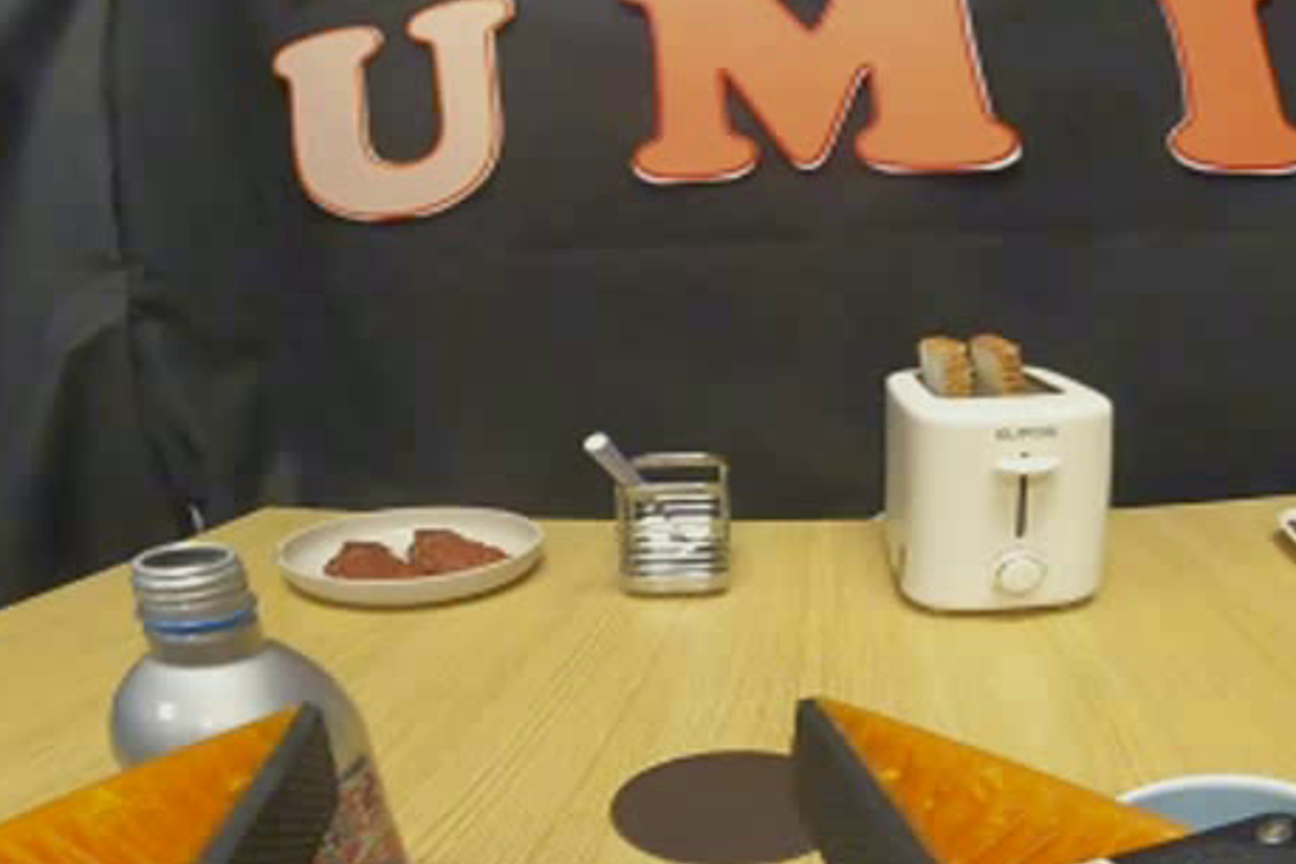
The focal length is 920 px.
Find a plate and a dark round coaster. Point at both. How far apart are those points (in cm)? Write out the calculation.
Plate: at (461, 520), depth ≈ 80.1 cm
Dark round coaster: at (712, 817), depth ≈ 32.5 cm
Difference across the image ≈ 14.7 cm
Depth difference = 80.1 − 32.5 = 47.6 cm
Total distance = √(difference across the image² + depth difference²) = √(14.7² + 47.6²) = 49.8 cm
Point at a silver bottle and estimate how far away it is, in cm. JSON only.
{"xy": [224, 676], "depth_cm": 20.0}
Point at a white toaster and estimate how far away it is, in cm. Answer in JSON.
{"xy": [989, 456], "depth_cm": 47.3}
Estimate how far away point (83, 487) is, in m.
1.103
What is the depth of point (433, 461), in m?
1.070
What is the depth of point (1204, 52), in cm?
65.2
